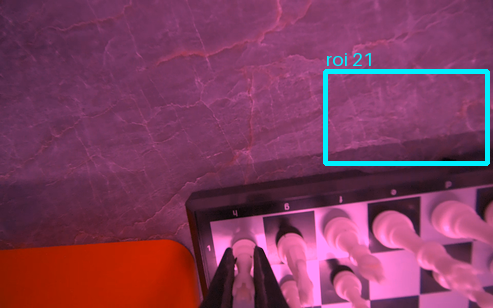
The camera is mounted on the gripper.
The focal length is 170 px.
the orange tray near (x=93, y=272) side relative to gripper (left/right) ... Left.
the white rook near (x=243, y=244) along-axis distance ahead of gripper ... 1.0 centimeters.
